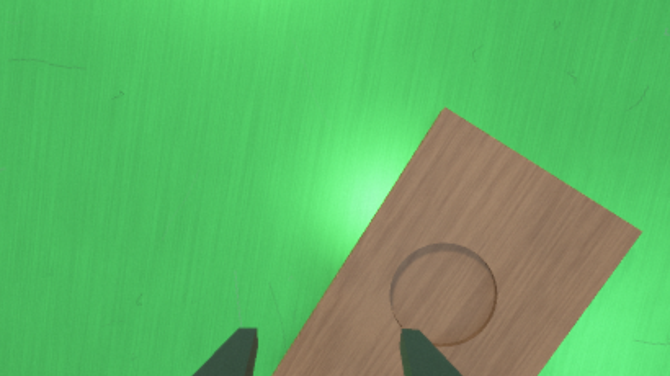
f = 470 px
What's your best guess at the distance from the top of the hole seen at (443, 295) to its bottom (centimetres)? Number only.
0.4
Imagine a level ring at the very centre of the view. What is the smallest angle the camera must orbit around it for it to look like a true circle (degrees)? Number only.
4
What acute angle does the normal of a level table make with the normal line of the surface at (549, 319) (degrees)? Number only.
0
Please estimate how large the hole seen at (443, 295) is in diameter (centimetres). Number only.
4.8
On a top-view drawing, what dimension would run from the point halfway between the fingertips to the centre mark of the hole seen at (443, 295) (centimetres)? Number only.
4.5
